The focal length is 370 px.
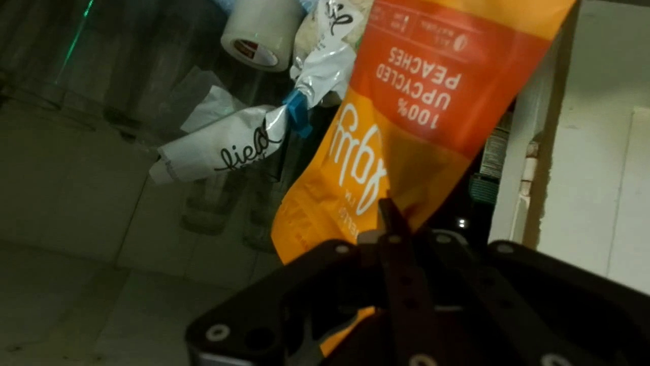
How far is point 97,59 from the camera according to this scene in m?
0.274

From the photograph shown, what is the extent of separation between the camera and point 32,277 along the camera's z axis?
0.326 metres

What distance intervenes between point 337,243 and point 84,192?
0.438 meters

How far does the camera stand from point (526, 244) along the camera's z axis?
244 millimetres

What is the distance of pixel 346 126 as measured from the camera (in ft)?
0.578

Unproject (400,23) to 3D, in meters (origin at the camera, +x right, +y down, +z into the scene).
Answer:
(0.029, -0.063, 0.146)

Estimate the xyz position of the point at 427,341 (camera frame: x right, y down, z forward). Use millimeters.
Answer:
(20, 31, 74)

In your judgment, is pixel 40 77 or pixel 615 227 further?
pixel 40 77

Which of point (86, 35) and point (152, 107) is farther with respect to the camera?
point (152, 107)

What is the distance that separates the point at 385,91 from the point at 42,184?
1.480ft

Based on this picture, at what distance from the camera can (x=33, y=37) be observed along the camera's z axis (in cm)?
25.9

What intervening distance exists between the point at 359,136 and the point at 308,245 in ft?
0.205

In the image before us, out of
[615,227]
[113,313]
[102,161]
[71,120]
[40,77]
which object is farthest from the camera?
[102,161]

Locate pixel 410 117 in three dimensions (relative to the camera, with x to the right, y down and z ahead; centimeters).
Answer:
(3.3, -2.6, 14.7)

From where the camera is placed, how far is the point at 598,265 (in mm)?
228

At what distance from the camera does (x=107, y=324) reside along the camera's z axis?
26.8cm

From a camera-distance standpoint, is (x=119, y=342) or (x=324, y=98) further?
(x=324, y=98)

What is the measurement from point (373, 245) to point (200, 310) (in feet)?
0.978

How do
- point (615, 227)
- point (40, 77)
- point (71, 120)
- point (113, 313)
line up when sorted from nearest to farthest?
point (615, 227) < point (40, 77) < point (113, 313) < point (71, 120)

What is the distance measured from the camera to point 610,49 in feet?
0.815

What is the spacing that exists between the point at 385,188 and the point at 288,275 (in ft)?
0.223

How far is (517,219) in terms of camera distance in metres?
0.260

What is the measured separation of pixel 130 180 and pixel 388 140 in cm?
41.2
